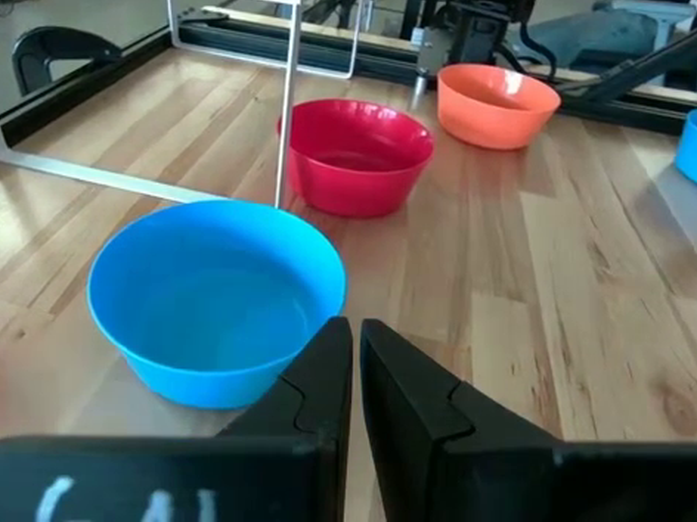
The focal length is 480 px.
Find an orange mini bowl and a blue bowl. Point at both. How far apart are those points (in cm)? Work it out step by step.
Orange mini bowl: at (498, 115), depth ≈ 42.9 cm
Blue bowl: at (216, 291), depth ≈ 27.3 cm
Offset across the image ≈ 26.5 cm
Depth offset = 42.9 - 27.3 = 15.6 cm
Straight-line distance = √(offset across the image² + depth offset²) = √(26.5² + 15.6²) = 30.8 cm
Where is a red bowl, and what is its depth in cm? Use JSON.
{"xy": [361, 154], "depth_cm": 40.7}
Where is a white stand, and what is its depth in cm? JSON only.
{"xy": [39, 162], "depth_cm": 35.4}
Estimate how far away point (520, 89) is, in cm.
48.6
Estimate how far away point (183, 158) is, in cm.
38.7
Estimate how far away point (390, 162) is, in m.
0.398
